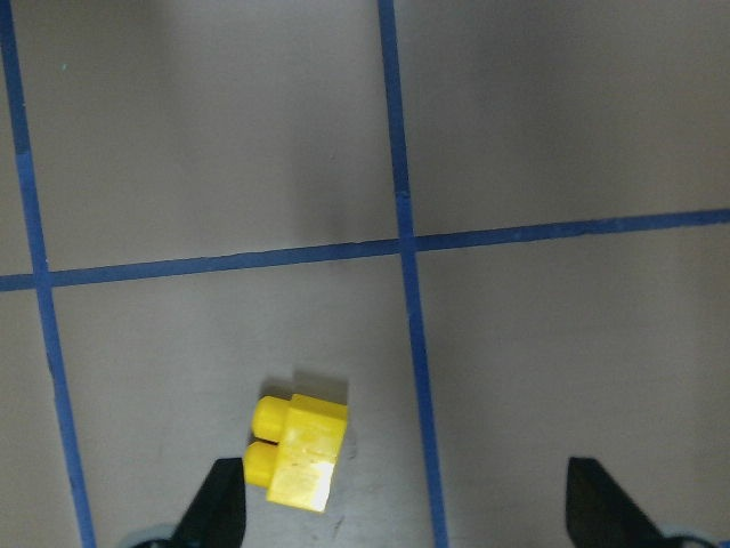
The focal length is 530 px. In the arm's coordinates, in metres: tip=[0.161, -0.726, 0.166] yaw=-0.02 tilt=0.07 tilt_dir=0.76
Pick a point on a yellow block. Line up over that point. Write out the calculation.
Yellow block: pixel (308, 427)
Where the gripper would land: (377, 351)
Offset right in the image: about -0.043 m
Offset up in the image: about -0.042 m
Image right, in the arm's axes = (cos(yaw), sin(yaw)) = (cos(-0.02), sin(-0.02)) = (1.000, -0.020)
Image up, in the arm's axes = (-sin(yaw), cos(yaw)) = (0.020, 1.000)
Move = offset right * image right + offset up * image up = -0.043 * (1.000, -0.020) + (-0.042) * (0.020, 1.000) = (-0.044, -0.041) m
Target = tip + move = (0.161, -0.726) + (-0.044, -0.041) = (0.117, -0.767) m
Distance to move = sqrt((-0.044)^2 + (-0.041)^2) = 0.060 m
Lined up before moving (within 0.02 m)? 0.060 >= 0.02, so no
